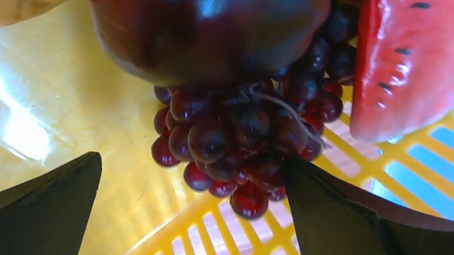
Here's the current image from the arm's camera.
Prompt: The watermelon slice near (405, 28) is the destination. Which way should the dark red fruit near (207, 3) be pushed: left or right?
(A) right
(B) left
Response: A

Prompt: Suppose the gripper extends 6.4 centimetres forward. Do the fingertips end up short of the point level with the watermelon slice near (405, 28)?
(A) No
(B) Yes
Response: A

